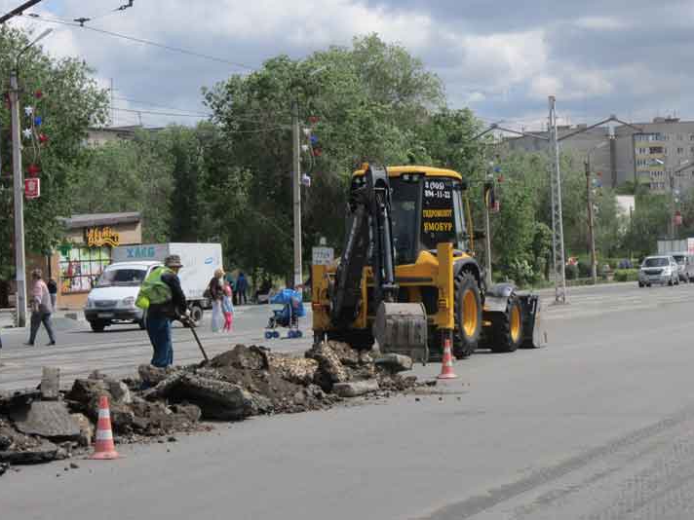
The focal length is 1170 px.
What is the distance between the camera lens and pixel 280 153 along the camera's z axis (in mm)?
62269

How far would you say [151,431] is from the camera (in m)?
11.4

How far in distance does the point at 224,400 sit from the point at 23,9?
41.7 ft

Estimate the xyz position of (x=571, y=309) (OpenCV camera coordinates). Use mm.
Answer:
(7604, 1666, 39587)

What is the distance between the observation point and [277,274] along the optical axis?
2557 inches

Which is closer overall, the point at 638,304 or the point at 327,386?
the point at 327,386

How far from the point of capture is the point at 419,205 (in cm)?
1960

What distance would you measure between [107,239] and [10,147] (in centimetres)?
1251

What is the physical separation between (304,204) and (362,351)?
43.9 m

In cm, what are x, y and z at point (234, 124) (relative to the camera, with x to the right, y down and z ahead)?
(-607, -733, 6316)

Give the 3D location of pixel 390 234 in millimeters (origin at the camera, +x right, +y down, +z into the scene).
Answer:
(687, -409, 18544)

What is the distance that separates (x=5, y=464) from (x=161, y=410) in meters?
2.42

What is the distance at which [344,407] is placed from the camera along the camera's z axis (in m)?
13.5

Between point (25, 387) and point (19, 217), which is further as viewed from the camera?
point (19, 217)

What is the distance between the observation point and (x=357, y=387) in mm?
14351

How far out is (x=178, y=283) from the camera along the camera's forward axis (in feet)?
51.5

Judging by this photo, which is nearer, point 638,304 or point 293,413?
point 293,413

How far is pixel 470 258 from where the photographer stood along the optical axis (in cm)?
2016

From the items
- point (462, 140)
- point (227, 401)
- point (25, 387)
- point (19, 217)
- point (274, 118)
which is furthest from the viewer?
point (462, 140)

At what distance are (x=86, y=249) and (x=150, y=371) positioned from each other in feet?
154

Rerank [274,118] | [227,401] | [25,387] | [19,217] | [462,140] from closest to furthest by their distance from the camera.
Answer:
[227,401], [25,387], [19,217], [274,118], [462,140]

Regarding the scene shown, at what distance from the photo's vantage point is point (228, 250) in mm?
66097

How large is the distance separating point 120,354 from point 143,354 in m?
0.56
